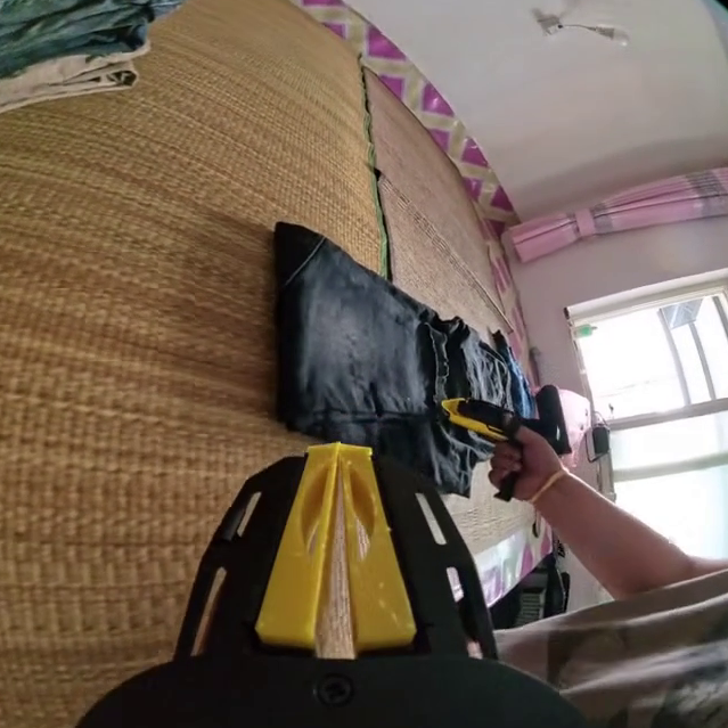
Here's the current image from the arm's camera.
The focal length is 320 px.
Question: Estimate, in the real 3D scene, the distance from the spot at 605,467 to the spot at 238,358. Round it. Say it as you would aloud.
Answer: two hundred eighty-three centimetres

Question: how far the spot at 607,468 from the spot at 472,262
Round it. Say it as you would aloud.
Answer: one hundred ninety-five centimetres

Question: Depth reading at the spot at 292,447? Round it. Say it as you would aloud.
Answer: forty centimetres

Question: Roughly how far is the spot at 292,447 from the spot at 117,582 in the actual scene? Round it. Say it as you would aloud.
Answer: twenty-six centimetres

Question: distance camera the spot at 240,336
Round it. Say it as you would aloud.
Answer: thirty-nine centimetres

